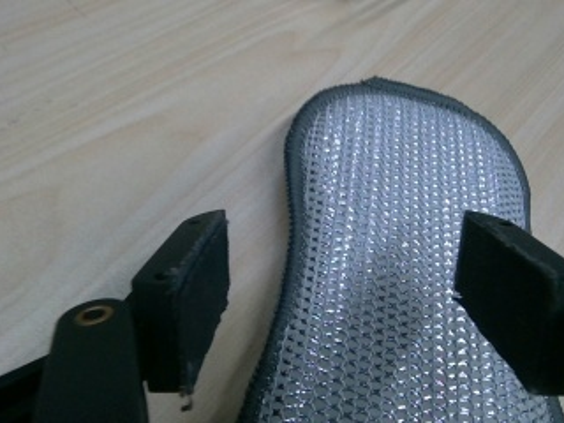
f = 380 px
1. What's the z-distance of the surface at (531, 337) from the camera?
2.6 in
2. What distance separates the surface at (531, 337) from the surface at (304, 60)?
5.8 in
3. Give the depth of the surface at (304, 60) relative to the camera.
6.9 in
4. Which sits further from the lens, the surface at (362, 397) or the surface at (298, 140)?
the surface at (298, 140)
